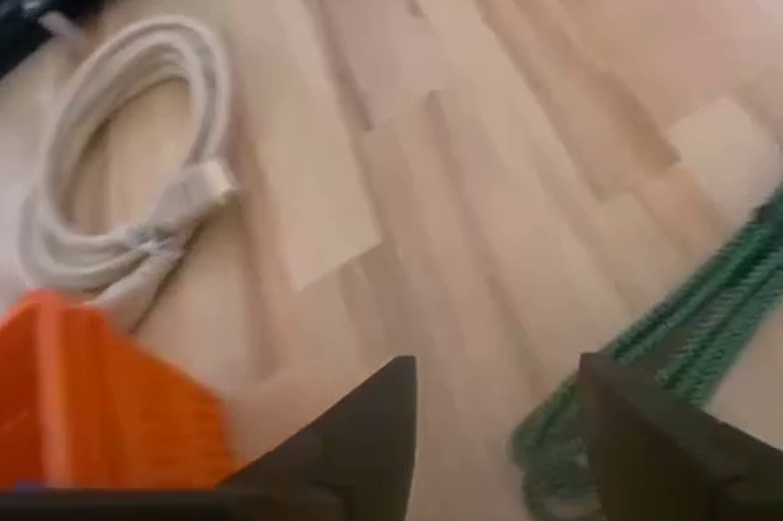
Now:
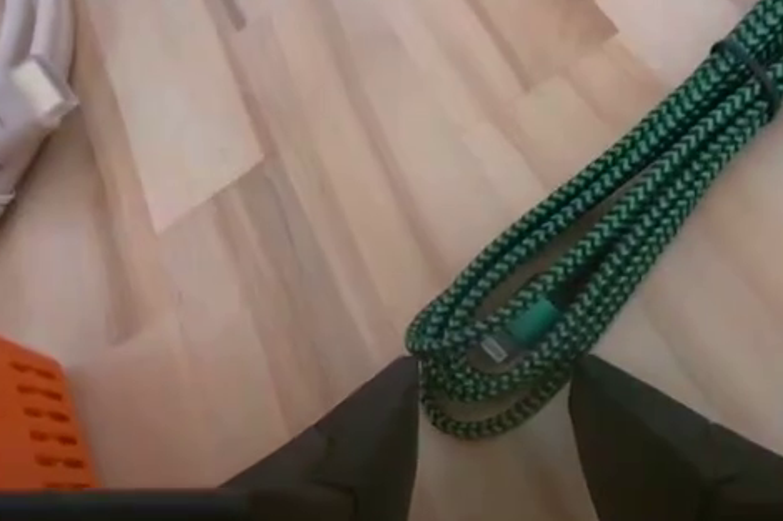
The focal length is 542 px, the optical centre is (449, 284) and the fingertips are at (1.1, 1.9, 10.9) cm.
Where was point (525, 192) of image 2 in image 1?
[596, 288]
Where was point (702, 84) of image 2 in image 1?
[749, 242]
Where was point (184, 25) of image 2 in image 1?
[322, 124]
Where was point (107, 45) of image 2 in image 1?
[259, 135]
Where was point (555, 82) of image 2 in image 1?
[625, 198]
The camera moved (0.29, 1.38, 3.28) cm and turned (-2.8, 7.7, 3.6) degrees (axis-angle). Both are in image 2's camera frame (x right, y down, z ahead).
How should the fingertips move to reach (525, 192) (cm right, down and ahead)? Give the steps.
Match in image 1: (596, 288)
Lens distortion: small
With the camera's turn undone = (596, 288) rotated by (2.8, -7.7, -3.6) degrees = (519, 255)
Shift in y = 255 − 192 = 63 px
Pixels from centre = 255 − 284 = -29 px
Depth = (focal length × move down − pixels from centre × move ahead) / shift = (542 × 1.38 − (-29) × 3.28) / 63 = (747.96 − (-95.12)) / 63 = 843.08 / 63 = 13.4 cm
Right of the camera = (x − centre x) × depth / focal length = (525 − 449) × 13.4 / 542 = 1.9 cm
Down from the camera = (y − centre y) × depth / focal length = (192 − 284) × 13.4 / 542 = -2.3 cm
From the fingertips = (right, down, depth) − fingertips = (1.9, -2.3, 13.4) − (1.1, 1.9, 10.9) = (0.8, -4.2, 2.5) cm
If I closed now, would that point be between the fingertips? no
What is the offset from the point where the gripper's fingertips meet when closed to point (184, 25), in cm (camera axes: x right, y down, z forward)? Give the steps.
Match in image 1: (322, 124)
Lens distortion: small
With the camera's turn undone = (322, 124) rotated by (2.8, -7.7, -3.6) degrees = (228, 98)
Shift in y = 98 − 25 = 73 px
Pixels from centre = 98 − 284 = -186 px
Depth = (focal length × move down − pixels from centre × move ahead) / shift = (542 × 1.38 − (-186) × 3.28) / 73 = (747.96 − (-610.08)) / 73 = 1358.04 / 73 = 18.6 cm
Right of the camera ≈ -9.2 cm
Down from the camera ≈ -9.0 cm
From the fingertips = (right, down, depth) − fingertips = (-9.2, -9.0, 18.6) − (1.1, 1.9, 10.9) = (-10.3, -10.9, 7.7) cm
If I closed now, would that point be between the fingertips? no
